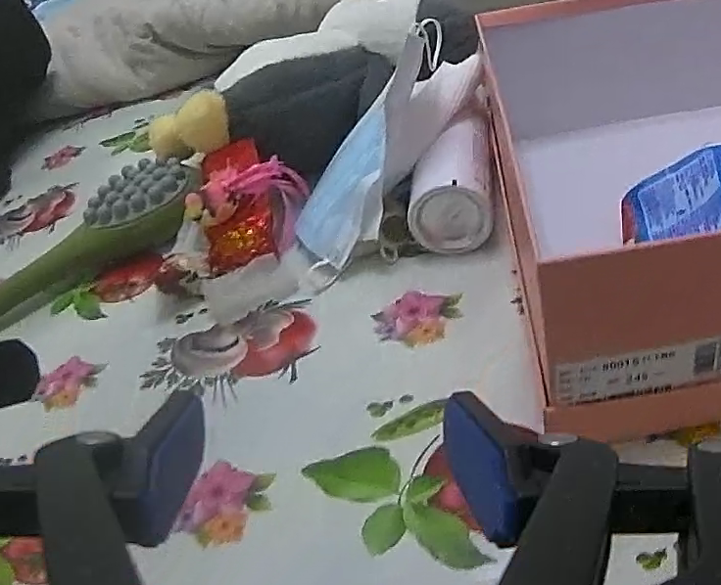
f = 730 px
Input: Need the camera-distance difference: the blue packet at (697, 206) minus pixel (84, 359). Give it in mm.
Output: -95 mm
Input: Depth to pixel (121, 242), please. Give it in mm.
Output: 587 mm
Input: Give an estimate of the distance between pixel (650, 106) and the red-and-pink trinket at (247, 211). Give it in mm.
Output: 356 mm
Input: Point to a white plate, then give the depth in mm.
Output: can't see any white plate
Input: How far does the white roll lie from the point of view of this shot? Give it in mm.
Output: 490 mm
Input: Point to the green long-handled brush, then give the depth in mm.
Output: (75, 255), 584 mm
